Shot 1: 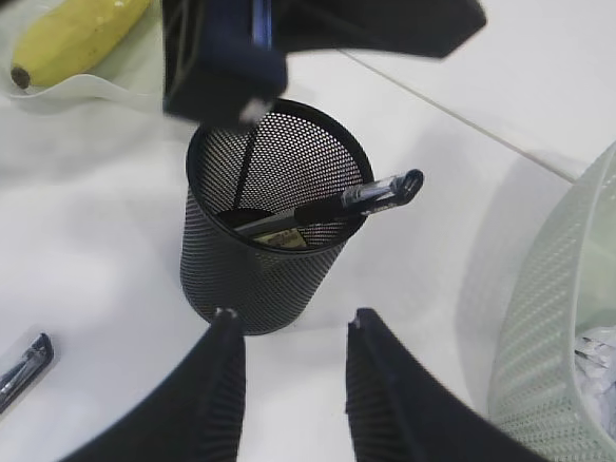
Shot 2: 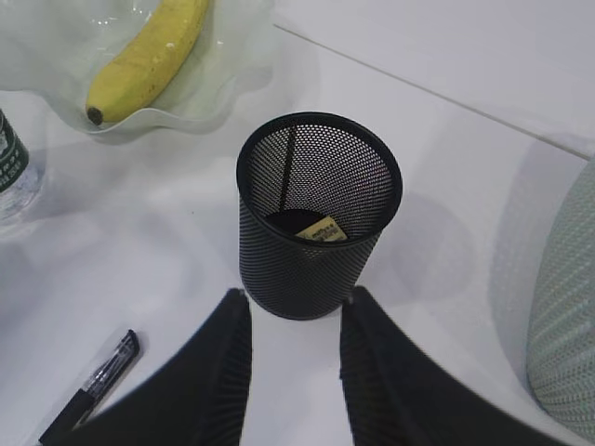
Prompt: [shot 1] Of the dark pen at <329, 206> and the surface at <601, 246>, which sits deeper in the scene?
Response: For the dark pen at <329, 206> versus the surface at <601, 246>, the deeper object is the surface at <601, 246>.

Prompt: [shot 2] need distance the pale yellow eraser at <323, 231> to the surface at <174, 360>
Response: The surface at <174, 360> lies at a distance from the pale yellow eraser at <323, 231> of about 0.226 metres.

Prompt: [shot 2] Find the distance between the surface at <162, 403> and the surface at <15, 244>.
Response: Straight-line distance, the surface at <162, 403> to the surface at <15, 244>: 0.280 metres.

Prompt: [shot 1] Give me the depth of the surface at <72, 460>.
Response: The distance between the lens and the surface at <72, 460> is 0.066 metres.

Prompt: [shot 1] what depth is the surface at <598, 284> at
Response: The distance from the camera to the surface at <598, 284> is 0.362 metres.

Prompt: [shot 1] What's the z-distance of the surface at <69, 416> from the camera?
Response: The depth at the surface at <69, 416> is 0.248 metres.

